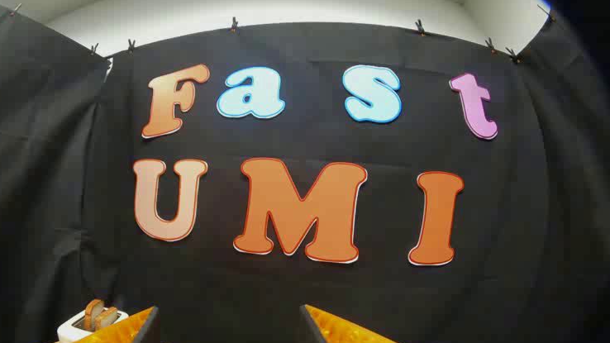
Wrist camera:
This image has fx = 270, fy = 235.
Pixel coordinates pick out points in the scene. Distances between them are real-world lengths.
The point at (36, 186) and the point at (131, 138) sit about 43.3 centimetres from each other.
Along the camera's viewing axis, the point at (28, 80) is 56.0 centimetres out.
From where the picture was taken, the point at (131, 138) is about 88.9 centimetres away.
